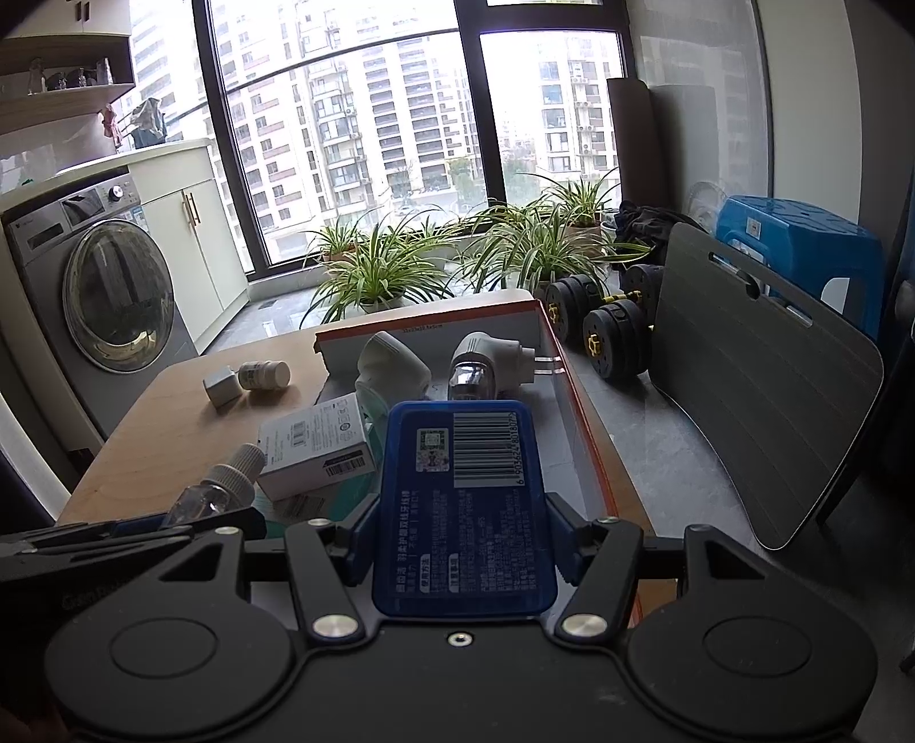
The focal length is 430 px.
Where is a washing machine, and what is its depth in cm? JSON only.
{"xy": [108, 291], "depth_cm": 92.9}
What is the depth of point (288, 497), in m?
0.25
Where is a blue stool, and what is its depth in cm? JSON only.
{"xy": [801, 240], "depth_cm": 46.4}
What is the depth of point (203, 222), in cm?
150.0
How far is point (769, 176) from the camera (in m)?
0.84
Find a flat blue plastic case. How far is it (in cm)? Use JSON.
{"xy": [463, 503], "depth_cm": 12.8}
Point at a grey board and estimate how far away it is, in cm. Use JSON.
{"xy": [760, 412], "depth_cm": 56.9}
